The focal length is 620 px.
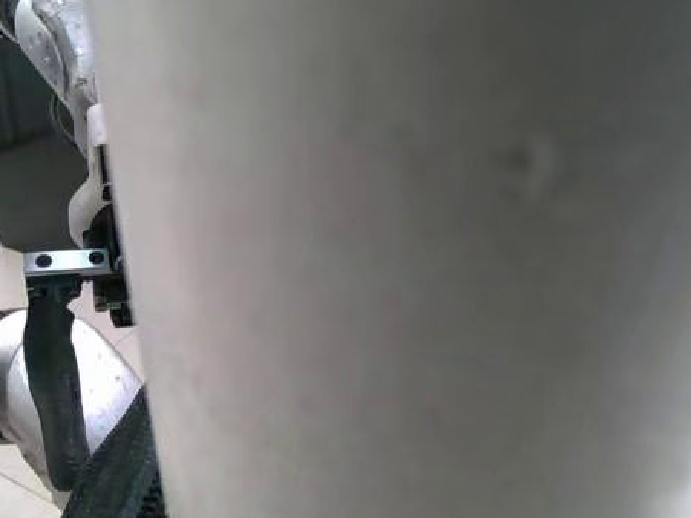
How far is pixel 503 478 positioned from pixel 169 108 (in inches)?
1.62

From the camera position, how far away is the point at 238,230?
0.049 metres

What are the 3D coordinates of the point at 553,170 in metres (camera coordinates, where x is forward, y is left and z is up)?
(0.044, -0.014, 0.006)

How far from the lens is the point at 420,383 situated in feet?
0.166

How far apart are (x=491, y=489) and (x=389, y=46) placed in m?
0.037

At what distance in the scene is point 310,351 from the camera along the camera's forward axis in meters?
0.051

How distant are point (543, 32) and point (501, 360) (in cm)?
2.4

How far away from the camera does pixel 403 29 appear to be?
41mm

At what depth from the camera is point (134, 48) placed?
1.87 inches

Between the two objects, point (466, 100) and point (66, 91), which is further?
point (66, 91)

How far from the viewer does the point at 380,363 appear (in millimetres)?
50

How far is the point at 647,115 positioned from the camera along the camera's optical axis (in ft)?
0.140

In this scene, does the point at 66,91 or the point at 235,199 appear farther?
the point at 66,91

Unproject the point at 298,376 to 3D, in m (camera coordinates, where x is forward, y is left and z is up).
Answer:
(0.052, 0.004, -0.010)

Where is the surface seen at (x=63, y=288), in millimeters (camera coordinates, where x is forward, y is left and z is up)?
(206, 97, -10)

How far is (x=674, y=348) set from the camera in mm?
50

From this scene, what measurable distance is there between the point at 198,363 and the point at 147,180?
0.056 feet

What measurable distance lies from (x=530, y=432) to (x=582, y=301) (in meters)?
0.012

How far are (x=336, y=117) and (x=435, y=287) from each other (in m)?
0.015

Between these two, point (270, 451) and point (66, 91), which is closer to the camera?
point (270, 451)

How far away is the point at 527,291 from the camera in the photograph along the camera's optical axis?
47 millimetres
